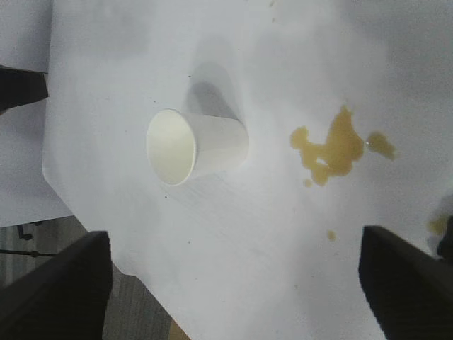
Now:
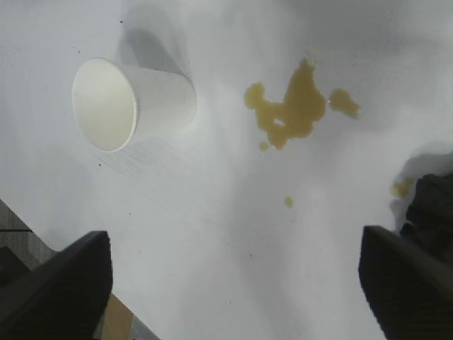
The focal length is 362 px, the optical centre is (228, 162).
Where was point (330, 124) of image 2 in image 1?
[368, 164]
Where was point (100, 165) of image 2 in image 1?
[166, 197]
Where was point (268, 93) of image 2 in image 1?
[311, 135]
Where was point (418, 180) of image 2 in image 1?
[449, 217]
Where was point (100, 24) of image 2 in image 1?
[171, 78]
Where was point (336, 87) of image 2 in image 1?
[373, 130]
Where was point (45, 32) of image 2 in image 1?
[127, 85]
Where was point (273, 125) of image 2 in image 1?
[316, 164]
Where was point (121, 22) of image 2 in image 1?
[189, 76]
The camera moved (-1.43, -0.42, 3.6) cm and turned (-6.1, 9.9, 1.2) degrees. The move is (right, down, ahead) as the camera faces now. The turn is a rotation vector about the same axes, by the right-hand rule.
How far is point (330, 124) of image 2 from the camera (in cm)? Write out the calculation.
In image 1: (368, 164)
Lens distortion: small
Without the rotation = (368, 164) rotated by (6.1, -9.9, -1.2) degrees = (300, 124)
Shift in x = 300 - 330 = -30 px
Pixels from centre = 300 - 228 = 72 px
Depth = (focal length * move right - pixels from centre * move ahead) / shift = (362 * (-1.43) - 72 * 3.6) / (-30) = (-517.66 - 259.2) / (-30) = -776.86 / (-30) = 25.9 cm
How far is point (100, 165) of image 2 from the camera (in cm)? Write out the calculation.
In image 1: (166, 197)
Lens distortion: small
Without the rotation = (166, 197) rotated by (6.1, -9.9, -1.2) degrees = (100, 161)
Shift in y = 161 - 165 = -4 px, too small to triangulate
Depth: about 41.9 cm
